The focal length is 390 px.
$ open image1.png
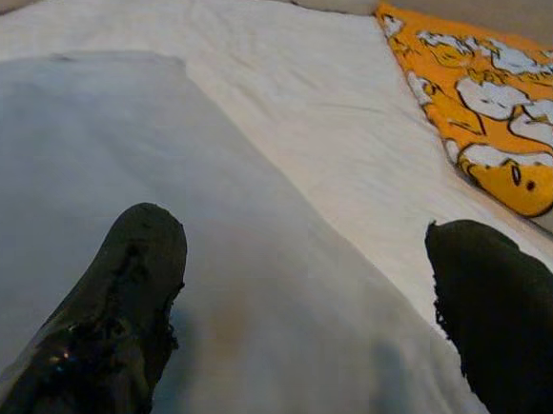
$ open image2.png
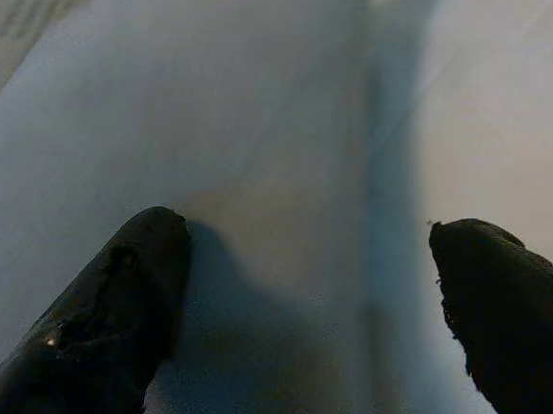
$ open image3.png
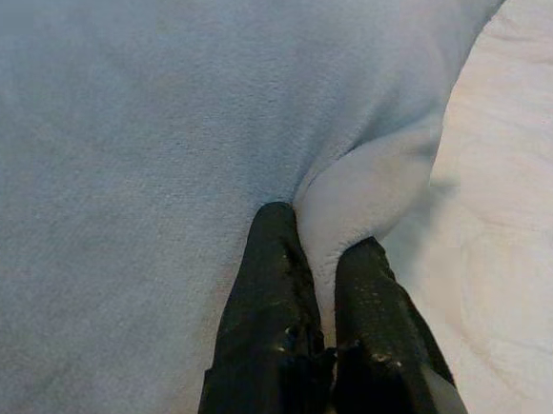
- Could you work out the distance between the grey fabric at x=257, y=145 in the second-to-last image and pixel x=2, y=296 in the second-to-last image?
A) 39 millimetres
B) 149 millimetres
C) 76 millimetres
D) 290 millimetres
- C) 76 millimetres
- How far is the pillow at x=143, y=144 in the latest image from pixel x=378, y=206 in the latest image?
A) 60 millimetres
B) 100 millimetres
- A) 60 millimetres
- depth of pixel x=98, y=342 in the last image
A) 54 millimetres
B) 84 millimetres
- B) 84 millimetres
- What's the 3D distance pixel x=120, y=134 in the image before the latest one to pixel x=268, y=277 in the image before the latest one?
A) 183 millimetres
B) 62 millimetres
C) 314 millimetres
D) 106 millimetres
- B) 62 millimetres
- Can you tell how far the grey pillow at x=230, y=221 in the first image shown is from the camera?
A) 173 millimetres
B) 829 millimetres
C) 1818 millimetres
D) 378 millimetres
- A) 173 millimetres
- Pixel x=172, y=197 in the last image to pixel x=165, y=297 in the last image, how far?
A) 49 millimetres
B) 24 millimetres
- B) 24 millimetres
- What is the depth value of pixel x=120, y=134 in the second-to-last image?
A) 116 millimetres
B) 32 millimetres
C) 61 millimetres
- A) 116 millimetres
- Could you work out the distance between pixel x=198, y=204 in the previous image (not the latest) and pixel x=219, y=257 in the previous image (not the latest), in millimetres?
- 17 millimetres
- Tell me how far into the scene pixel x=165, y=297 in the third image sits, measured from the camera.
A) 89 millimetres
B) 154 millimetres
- A) 89 millimetres
